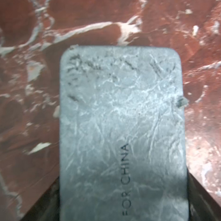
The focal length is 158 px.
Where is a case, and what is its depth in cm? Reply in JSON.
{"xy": [122, 120], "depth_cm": 7.6}
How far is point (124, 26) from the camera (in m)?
0.121
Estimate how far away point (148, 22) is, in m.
0.124
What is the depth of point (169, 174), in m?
0.074
